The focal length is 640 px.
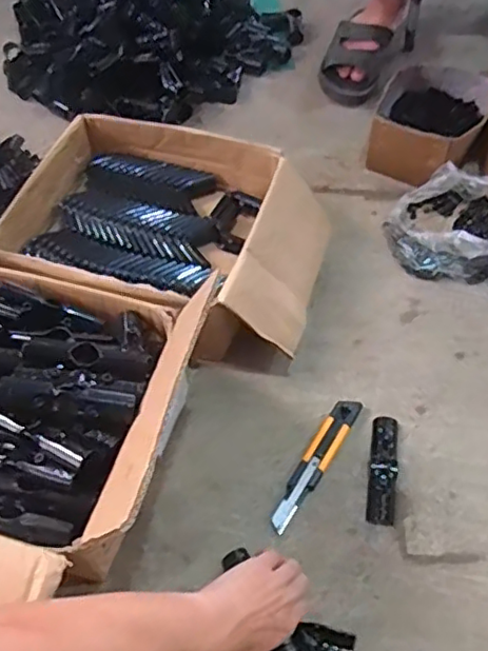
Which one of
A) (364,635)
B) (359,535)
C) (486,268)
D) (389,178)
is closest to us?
(364,635)

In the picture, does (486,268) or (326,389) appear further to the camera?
(486,268)

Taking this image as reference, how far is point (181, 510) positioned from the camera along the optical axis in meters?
0.74

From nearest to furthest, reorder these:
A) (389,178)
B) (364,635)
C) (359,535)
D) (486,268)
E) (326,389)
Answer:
(364,635), (359,535), (326,389), (486,268), (389,178)

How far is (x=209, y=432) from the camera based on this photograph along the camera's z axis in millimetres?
808

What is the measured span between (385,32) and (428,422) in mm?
768

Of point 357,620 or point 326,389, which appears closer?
point 357,620

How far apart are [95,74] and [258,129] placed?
1.023ft

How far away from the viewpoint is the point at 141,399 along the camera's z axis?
0.64m

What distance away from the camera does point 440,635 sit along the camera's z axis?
2.182 ft

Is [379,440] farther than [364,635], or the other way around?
[379,440]

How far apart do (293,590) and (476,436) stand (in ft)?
1.02

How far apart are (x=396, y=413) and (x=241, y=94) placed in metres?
0.68

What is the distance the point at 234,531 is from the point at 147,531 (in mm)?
99

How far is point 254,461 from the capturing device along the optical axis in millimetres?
783

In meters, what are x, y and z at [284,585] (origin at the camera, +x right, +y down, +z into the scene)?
(0.039, 0.253, 0.626)

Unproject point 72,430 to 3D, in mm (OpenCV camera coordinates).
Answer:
(-169, 103, 631)

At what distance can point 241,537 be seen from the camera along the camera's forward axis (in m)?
0.72

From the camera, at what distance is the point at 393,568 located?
0.70m

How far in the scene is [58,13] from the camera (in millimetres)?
1209

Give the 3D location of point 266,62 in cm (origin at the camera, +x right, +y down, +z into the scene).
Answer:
(4.2, -49.8, 121.3)

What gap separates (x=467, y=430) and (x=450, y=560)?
163 mm

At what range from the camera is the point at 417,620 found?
26.38 inches
